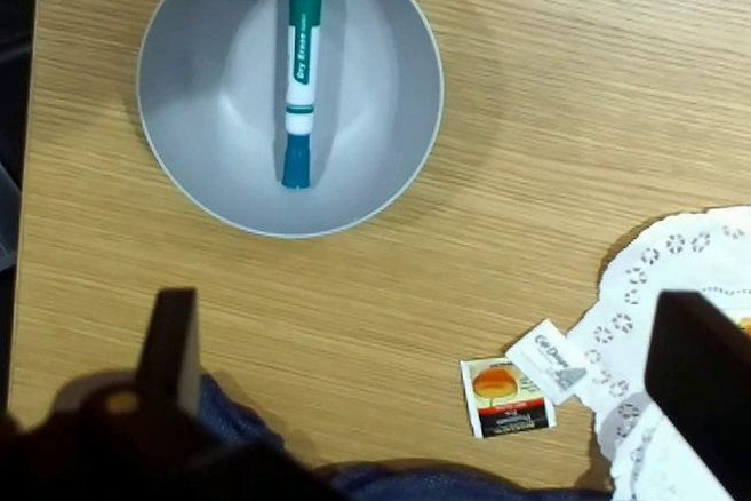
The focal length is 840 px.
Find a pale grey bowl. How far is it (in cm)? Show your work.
Position in the image: (214, 48)
Edge pixels: (137, 86), (441, 86)
Apparent span = 441 - 137 = 304 px
Physical span ≈ 17.1 cm
Distance from the camera = focal length · physical span / apparent span = 840 · 17.1 / 304 = 47.3 cm
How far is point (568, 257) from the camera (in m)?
0.550
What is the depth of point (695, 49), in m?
0.494
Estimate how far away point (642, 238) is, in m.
0.535
